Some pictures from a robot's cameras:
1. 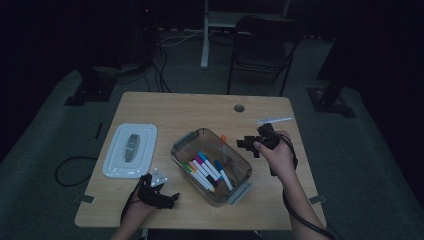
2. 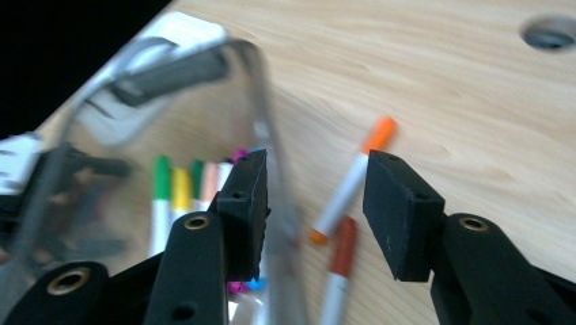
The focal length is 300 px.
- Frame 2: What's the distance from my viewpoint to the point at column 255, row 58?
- 0.196 meters
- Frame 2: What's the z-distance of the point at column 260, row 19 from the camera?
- 0.434 meters
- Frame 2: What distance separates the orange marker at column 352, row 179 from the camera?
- 0.259 meters
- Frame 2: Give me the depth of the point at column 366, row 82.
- 0.322 meters
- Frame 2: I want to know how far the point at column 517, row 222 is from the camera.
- 0.218 meters
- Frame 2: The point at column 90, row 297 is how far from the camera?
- 0.052 meters
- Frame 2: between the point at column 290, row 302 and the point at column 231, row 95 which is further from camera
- the point at column 231, row 95
